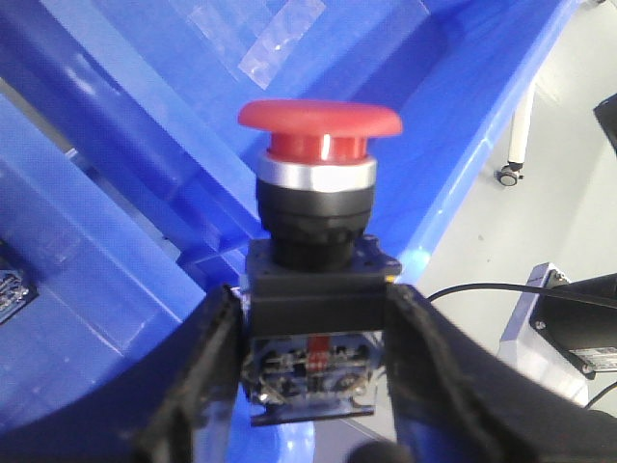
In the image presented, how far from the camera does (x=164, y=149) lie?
0.646 ft

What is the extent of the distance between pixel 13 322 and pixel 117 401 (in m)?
0.26

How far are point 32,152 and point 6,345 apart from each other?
16.8 centimetres

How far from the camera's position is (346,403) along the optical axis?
12.0 cm

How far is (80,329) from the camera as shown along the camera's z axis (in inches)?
11.56

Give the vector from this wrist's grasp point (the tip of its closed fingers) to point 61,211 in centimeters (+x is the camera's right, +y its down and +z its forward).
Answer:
(-8.2, -3.3, 4.4)

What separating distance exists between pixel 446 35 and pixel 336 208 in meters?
0.51

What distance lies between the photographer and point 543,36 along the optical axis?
35.5 centimetres

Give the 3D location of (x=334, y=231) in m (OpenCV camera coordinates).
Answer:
(0.006, 0.004, 0.105)

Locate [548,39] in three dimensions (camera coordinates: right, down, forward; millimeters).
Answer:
(176, -128, 354)

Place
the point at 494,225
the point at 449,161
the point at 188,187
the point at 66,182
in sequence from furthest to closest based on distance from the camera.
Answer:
1. the point at 494,225
2. the point at 449,161
3. the point at 188,187
4. the point at 66,182

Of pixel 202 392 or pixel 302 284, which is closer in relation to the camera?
pixel 202 392

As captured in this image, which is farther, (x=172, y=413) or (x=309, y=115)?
(x=309, y=115)

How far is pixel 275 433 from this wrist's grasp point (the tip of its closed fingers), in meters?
0.09

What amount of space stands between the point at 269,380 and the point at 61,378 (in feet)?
0.74

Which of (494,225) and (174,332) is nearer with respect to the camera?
(174,332)

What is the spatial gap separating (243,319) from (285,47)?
36.7cm

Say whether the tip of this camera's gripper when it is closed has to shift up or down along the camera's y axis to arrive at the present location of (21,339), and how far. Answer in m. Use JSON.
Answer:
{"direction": "down", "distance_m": 0.040}

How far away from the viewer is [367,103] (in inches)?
19.05

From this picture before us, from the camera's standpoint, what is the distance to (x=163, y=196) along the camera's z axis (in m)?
0.21

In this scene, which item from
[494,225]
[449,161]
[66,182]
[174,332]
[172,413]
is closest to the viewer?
[172,413]

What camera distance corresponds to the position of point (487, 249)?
4.967 feet

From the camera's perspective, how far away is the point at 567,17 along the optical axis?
380mm

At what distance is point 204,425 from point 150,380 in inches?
0.57

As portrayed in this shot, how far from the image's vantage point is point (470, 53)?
462mm

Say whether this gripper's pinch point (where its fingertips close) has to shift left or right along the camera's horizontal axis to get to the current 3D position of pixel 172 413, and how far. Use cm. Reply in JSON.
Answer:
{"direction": "left", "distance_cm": 1.7}

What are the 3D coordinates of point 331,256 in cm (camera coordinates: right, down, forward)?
(0.5, 1.0, 10.8)
